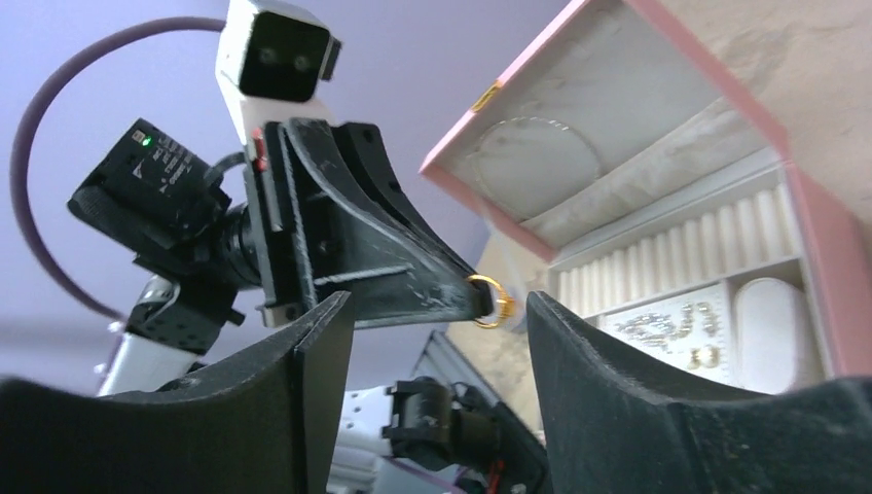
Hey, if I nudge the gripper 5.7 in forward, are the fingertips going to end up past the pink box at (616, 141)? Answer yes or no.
no

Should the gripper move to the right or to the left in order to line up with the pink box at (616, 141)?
right

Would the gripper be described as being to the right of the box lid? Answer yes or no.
no

